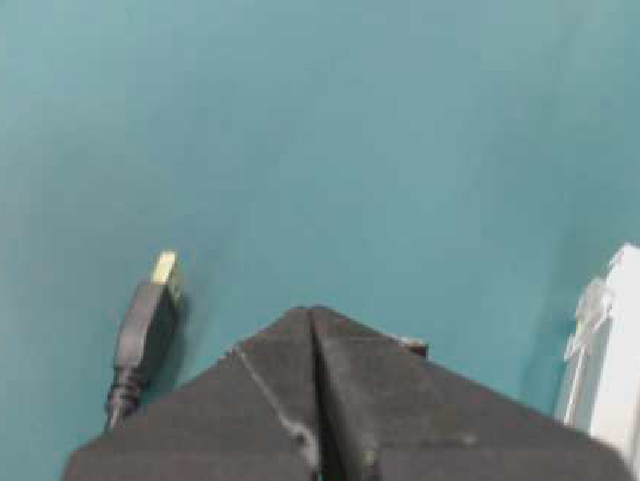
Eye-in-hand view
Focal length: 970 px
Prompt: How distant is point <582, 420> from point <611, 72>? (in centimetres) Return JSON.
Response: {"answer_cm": 17.8}

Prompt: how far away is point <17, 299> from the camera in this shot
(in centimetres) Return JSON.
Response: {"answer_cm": 25.5}

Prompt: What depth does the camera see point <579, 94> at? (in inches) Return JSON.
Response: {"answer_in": 14.7}

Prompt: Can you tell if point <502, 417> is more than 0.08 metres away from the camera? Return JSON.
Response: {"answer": true}

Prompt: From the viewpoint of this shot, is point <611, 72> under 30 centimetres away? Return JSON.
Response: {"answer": false}

